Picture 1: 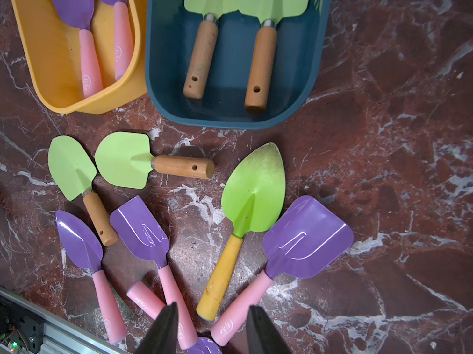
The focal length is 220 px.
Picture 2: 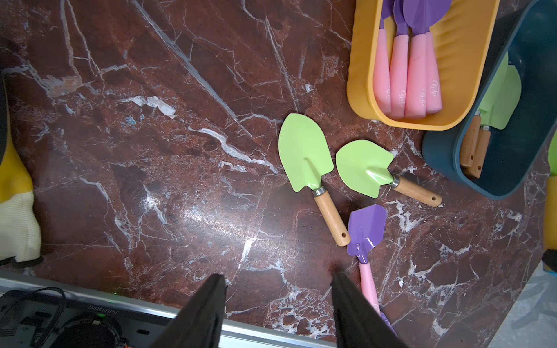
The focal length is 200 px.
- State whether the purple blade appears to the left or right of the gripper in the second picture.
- right
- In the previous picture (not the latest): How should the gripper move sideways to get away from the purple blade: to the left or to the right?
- left
